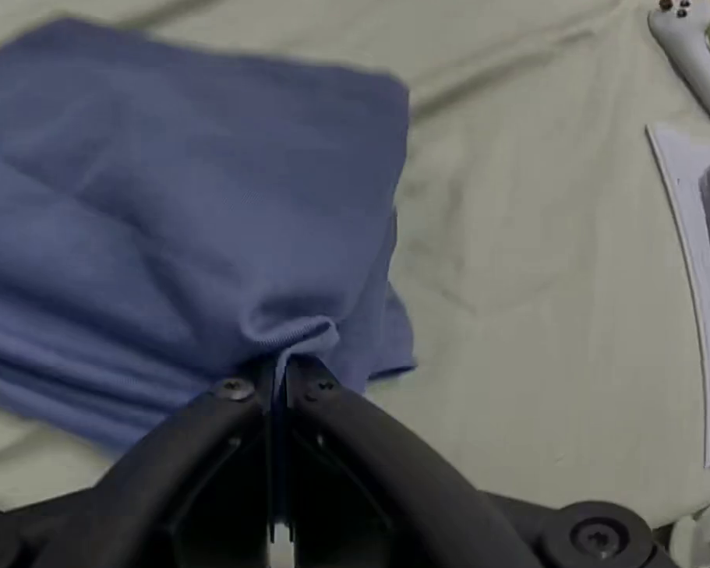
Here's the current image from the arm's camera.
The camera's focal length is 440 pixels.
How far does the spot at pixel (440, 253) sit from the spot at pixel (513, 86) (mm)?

approx. 118mm

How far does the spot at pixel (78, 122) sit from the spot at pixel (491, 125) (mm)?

approx. 201mm

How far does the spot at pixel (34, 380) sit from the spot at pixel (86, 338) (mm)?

approx. 25mm

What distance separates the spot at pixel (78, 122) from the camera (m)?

approx. 0.147m

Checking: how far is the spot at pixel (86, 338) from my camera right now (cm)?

approx. 14.0cm

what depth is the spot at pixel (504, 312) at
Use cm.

approx. 19.2cm

